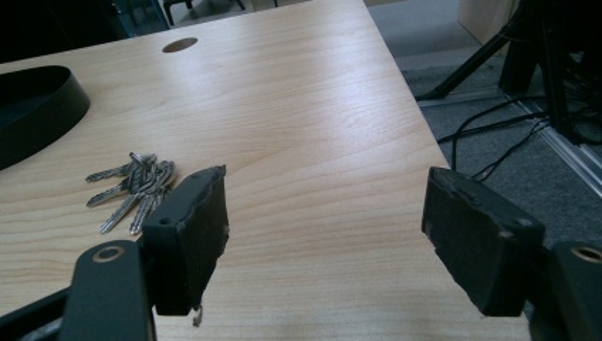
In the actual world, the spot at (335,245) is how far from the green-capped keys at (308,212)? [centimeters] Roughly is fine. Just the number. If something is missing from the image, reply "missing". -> missing
The spot at (601,101) nearer to the lens than the keys? If something is missing from the image, reply "missing". -> no
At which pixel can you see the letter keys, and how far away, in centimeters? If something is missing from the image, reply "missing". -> missing
